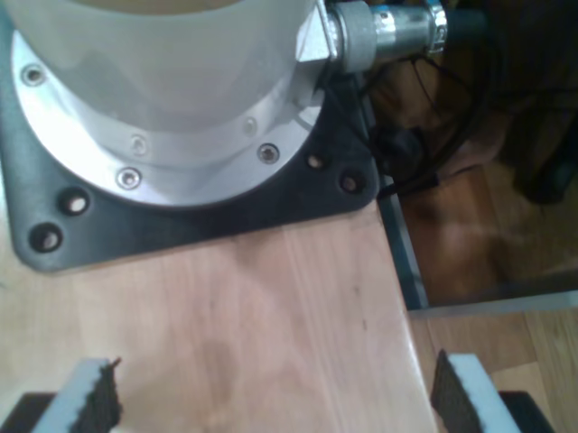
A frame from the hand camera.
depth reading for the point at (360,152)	23.4 cm
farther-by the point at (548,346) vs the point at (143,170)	80.0 cm
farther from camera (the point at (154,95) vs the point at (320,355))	the point at (320,355)
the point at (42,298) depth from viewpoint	20.8 cm
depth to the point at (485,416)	10.1 cm
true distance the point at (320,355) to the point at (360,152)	8.6 cm
